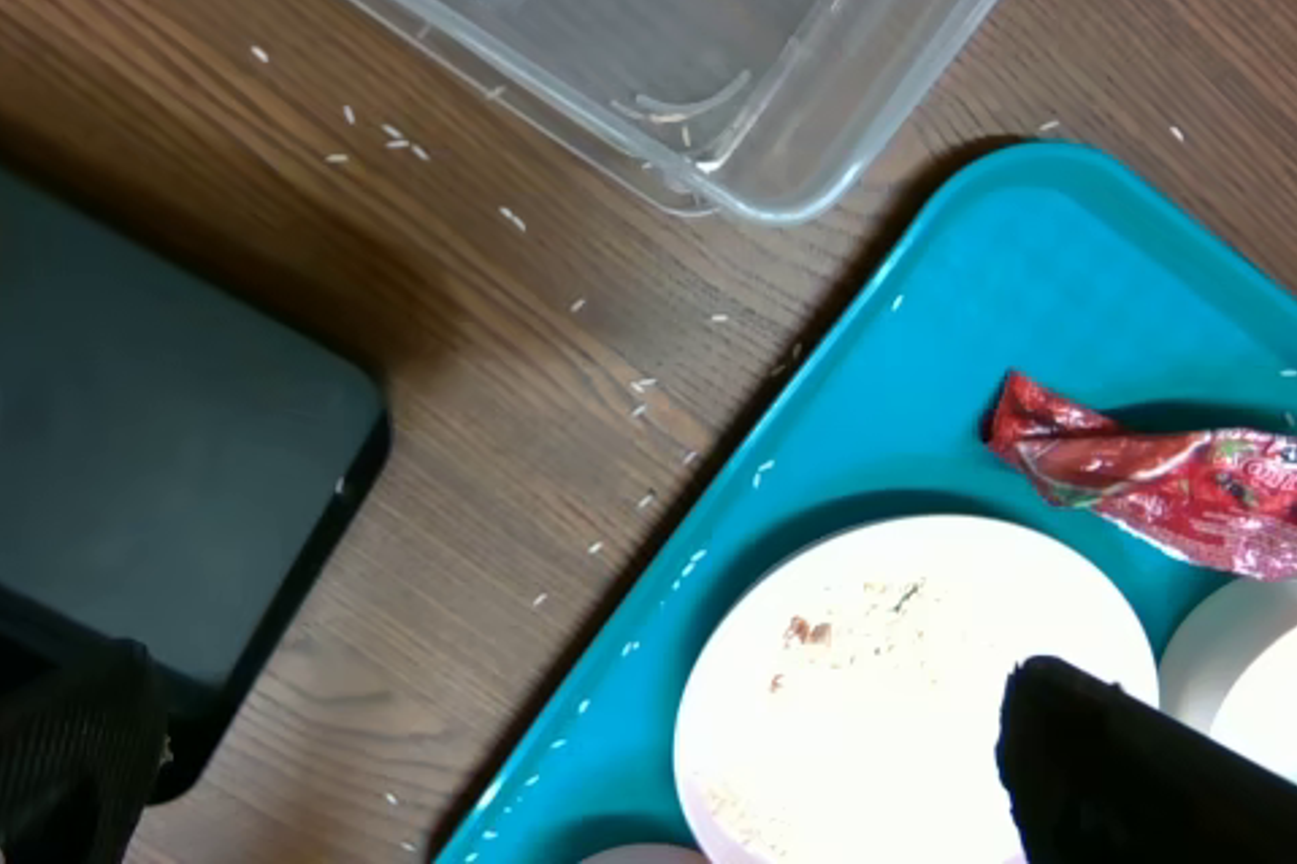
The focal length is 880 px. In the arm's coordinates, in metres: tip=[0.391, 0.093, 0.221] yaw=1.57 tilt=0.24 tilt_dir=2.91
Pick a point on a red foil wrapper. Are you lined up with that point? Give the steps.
Red foil wrapper: pixel (1260, 502)
Going straight down, the gripper lands at: (549, 332)
Error right in the image ~ 0.244 m
Error up in the image ~ -0.052 m
Image right, in the arm's axes = (cos(yaw), sin(yaw)) = (cos(1.57), sin(1.57)) = (0.001, 1.000)
Image up, in the arm's axes = (-sin(yaw), cos(yaw)) = (-1.000, 0.001)
Move = error right * image right + error up * image up = 0.244 * (0.001, 1.000) + (-0.052) * (-1.000, 0.001) = (0.052, 0.244) m
Goal = tip + move = (0.391, 0.093) + (0.052, 0.244) = (0.443, 0.337) m
Length of the move = sqrt(0.052**2 + 0.244**2) = 0.249 m
Lined up (within 0.02 m)? 0.249 >= 0.02, so no
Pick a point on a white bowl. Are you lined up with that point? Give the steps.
White bowl: pixel (832, 751)
Going straight down, the gripper lands at: (549, 332)
Error right in the image ~ 0.113 m
Error up in the image ~ -0.168 m
Image right, in the arm's axes = (cos(yaw), sin(yaw)) = (cos(1.57), sin(1.57)) = (0.001, 1.000)
Image up, in the arm's axes = (-sin(yaw), cos(yaw)) = (-1.000, 0.001)
Move = error right * image right + error up * image up = 0.113 * (0.001, 1.000) + (-0.168) * (-1.000, 0.001) = (0.168, 0.113) m
Goal = tip + move = (0.391, 0.093) + (0.168, 0.113) = (0.559, 0.206) m
Length of the move = sqrt(0.168**2 + 0.113**2) = 0.202 m
Lined up (within 0.02 m)? 0.202 >= 0.02, so no
